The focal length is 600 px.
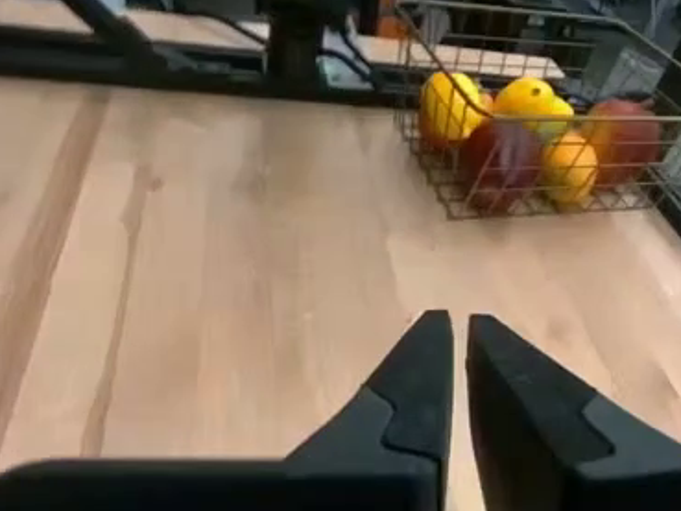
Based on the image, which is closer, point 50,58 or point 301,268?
point 301,268

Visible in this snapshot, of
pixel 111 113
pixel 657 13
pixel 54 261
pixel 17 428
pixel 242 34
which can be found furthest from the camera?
pixel 657 13

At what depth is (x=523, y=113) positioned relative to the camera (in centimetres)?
53.3

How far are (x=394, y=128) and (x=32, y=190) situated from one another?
337 millimetres

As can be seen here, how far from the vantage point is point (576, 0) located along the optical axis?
217.0cm

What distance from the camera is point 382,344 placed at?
16.14 inches

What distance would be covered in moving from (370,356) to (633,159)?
1.158 feet

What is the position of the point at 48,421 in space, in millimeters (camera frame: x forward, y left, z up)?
(342, 155, -89)

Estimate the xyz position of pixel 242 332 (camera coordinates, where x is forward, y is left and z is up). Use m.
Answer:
(0.403, 0.063, -0.050)

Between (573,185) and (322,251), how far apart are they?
25.4 centimetres

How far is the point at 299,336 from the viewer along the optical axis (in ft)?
1.334

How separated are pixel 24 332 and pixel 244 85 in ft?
1.108

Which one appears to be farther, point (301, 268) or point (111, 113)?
point (111, 113)

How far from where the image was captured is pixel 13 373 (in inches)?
14.23

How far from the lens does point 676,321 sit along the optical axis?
1.525 feet

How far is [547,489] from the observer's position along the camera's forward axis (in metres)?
0.063

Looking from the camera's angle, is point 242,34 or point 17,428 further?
point 242,34

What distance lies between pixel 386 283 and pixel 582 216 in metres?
0.231

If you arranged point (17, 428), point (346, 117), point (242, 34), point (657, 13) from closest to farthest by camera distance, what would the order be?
point (17, 428), point (346, 117), point (242, 34), point (657, 13)

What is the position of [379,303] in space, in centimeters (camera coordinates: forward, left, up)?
(43.8, -2.9, -3.5)

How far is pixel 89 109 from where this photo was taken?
56.9 cm

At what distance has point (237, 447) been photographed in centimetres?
34.3

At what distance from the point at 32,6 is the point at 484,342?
76.1 centimetres
